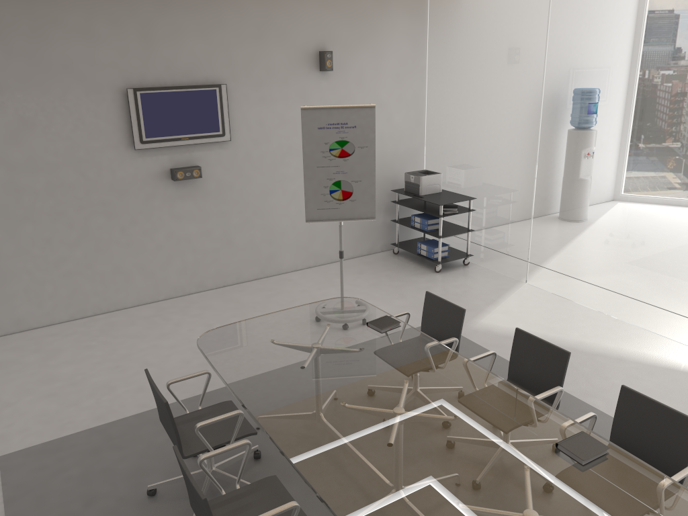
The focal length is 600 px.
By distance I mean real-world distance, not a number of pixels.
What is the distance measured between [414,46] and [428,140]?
1181mm

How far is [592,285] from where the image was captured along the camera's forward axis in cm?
604

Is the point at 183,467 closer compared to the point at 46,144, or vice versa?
the point at 183,467

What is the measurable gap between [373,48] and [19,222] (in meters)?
4.29

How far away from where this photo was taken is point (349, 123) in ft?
17.5

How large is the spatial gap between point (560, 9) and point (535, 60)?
54 cm

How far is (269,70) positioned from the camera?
6.48 meters

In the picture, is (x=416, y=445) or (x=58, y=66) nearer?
(x=416, y=445)

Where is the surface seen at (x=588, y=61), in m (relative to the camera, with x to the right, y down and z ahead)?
(2.30, -1.85, 5.60)

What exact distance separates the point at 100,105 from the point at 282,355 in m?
3.42

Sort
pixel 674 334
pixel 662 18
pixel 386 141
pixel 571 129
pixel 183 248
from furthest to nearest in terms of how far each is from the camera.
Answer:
1. pixel 386 141
2. pixel 183 248
3. pixel 571 129
4. pixel 674 334
5. pixel 662 18

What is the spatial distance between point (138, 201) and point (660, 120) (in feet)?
16.3

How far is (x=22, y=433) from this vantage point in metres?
4.26

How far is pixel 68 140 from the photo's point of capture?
563 cm

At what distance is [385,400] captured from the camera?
326 cm

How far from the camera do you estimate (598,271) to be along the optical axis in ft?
19.5

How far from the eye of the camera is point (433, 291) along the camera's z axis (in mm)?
6634

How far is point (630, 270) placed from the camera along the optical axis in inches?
222

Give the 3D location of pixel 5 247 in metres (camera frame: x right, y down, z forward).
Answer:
(-3.17, -0.10, 5.59)

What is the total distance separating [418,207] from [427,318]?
302 centimetres

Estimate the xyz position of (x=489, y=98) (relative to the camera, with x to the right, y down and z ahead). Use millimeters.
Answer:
(1648, -1808, 6750)

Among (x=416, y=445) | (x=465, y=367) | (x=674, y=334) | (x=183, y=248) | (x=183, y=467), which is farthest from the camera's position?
(x=183, y=248)
